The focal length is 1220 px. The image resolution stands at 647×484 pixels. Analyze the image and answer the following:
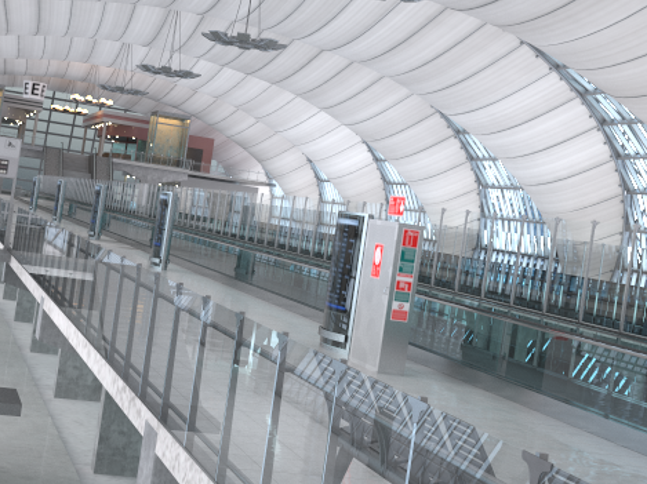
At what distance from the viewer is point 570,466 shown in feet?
33.1

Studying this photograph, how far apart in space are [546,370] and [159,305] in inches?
202

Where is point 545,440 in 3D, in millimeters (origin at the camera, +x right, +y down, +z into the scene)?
(2030, 1815, 11293)

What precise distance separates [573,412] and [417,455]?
322 inches

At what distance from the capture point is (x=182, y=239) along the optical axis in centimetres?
3275

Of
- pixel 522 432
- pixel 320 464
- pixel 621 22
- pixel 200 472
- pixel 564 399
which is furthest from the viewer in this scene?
pixel 621 22

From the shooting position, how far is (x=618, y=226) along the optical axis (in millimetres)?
15224

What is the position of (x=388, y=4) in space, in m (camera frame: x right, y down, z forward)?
(3.25, -11.92, 61.27)

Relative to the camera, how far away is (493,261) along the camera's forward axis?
1839cm

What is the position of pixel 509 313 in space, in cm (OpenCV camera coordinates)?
(258, 99, 1709)

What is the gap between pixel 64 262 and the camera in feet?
55.6

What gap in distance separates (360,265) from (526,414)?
3.90 metres

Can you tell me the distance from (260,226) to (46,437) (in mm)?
7994

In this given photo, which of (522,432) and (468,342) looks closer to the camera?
(522,432)

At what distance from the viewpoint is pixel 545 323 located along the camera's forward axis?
16.1 metres

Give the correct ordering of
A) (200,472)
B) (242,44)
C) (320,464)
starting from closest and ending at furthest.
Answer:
(320,464) < (200,472) < (242,44)

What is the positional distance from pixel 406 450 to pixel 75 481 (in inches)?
955

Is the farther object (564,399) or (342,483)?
(564,399)

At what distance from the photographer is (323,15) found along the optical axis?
62894 mm

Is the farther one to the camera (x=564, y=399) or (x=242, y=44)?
(x=242, y=44)

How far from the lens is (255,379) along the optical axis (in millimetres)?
7000

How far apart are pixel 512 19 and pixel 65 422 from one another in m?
25.6

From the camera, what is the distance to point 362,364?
1513cm
